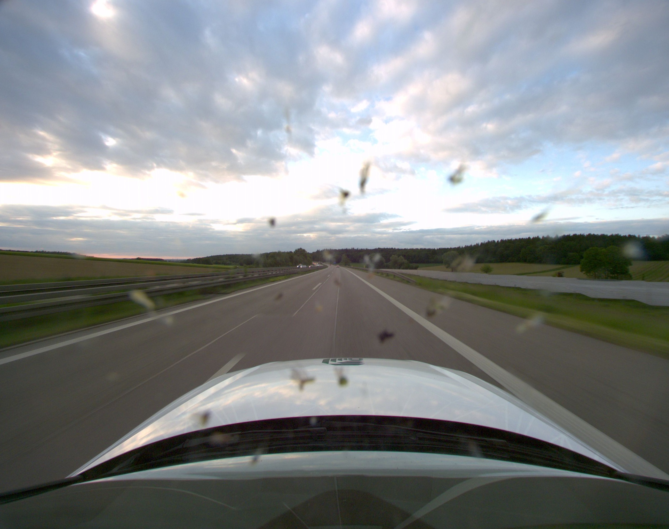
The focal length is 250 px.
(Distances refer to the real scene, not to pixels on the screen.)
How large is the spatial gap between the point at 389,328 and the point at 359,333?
31.5 inches

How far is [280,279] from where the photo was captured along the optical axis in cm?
2697

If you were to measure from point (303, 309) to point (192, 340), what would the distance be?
12.5ft

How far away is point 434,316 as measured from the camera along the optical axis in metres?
7.16

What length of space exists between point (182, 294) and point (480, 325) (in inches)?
487

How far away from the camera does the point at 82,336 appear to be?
5.61 m

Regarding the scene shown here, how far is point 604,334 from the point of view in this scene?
5.08m

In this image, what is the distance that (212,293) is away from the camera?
48.4ft

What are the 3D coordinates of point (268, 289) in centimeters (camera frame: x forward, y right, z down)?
(1622, -456, 168)

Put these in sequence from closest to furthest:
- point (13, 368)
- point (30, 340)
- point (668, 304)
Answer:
1. point (13, 368)
2. point (30, 340)
3. point (668, 304)

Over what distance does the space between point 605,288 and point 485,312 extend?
227ft

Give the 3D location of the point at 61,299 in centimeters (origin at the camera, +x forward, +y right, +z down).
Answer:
(731, -812, 105)

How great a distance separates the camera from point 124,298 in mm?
8619

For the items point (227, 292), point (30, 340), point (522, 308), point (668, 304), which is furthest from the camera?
point (668, 304)

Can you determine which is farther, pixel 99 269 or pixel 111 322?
pixel 99 269

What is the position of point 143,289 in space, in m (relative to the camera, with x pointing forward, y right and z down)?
(11.51, -9.00, 1.19)

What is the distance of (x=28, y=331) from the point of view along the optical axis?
226 inches

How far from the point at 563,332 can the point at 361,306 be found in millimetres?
5478

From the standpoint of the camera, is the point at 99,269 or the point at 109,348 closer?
the point at 109,348

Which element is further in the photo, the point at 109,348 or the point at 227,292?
the point at 227,292

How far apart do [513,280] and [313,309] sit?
8113 centimetres

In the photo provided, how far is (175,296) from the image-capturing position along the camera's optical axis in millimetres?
11288

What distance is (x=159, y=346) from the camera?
15.8ft
